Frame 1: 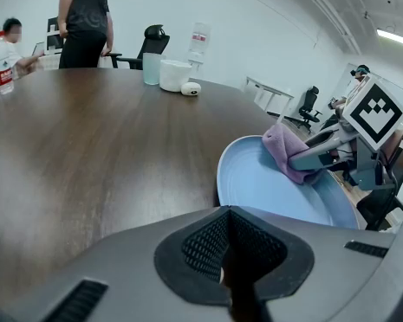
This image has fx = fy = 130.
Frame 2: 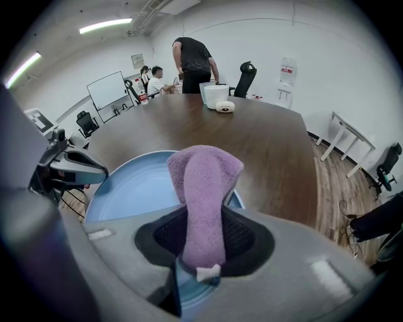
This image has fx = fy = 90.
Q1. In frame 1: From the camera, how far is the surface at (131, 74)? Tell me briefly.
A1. Somewhere near 45.3 centimetres.

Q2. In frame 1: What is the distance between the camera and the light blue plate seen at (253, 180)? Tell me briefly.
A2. I'd say 18.7 centimetres.

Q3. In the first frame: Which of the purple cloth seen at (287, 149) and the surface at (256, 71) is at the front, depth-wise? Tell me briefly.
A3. The purple cloth seen at (287, 149) is nearer the lens.

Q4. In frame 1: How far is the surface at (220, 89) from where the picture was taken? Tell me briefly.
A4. Depth: 56.1 centimetres.

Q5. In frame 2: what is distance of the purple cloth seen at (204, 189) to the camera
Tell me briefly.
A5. Its depth is about 9.3 centimetres.

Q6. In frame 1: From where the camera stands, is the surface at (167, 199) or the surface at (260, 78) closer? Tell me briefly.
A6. The surface at (167, 199) sits closer.

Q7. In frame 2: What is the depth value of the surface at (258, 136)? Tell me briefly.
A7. Estimated at 22.9 centimetres.

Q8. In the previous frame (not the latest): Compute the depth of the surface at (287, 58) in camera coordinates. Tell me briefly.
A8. Estimated at 205.4 centimetres.

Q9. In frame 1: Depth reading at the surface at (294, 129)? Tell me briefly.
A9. It's about 299.0 centimetres away.

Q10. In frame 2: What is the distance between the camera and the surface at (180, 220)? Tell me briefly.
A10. That's 7.4 centimetres.

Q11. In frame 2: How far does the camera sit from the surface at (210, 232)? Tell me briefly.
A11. Roughly 7.9 centimetres.

